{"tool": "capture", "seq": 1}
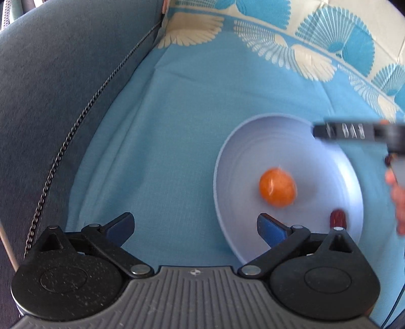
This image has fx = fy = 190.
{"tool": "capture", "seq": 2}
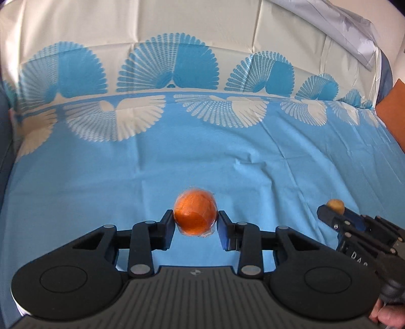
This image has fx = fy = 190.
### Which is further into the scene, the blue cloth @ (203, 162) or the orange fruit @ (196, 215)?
the blue cloth

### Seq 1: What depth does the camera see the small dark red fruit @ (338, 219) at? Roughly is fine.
about 6 in

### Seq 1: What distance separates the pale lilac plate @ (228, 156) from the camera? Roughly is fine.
about 7 in

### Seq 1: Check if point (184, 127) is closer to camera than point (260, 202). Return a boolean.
false

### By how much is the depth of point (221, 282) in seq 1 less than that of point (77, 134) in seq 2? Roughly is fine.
12 in

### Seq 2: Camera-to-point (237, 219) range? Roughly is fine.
about 12 in

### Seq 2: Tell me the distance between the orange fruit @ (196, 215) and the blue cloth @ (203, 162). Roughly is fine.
about 10 in

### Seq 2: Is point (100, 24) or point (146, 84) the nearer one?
point (100, 24)

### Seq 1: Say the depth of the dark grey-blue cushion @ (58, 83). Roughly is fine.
about 5 in

